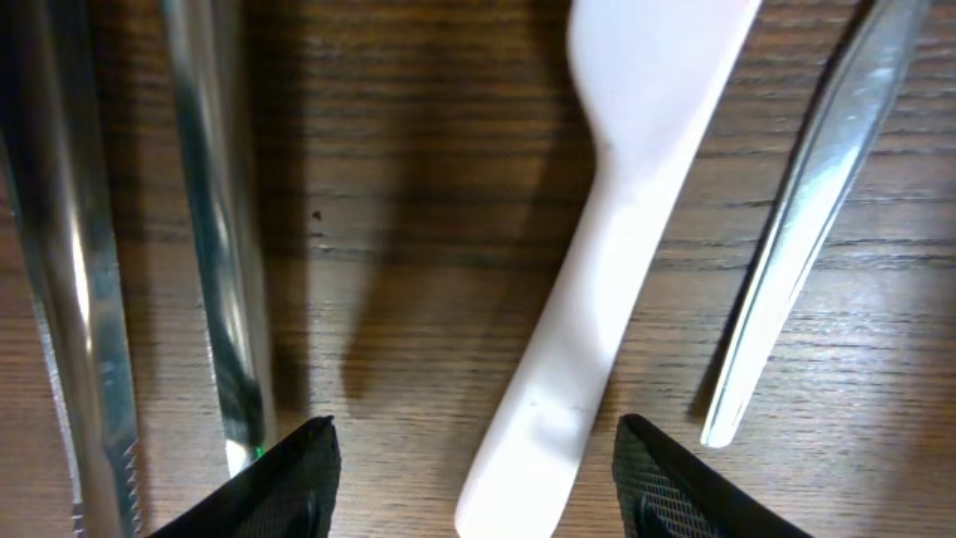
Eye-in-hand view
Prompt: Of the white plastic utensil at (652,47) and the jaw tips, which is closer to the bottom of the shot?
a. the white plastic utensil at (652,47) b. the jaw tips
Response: b. the jaw tips

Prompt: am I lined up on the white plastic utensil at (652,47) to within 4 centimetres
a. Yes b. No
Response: b. No

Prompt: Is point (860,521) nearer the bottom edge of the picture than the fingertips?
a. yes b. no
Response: a. yes

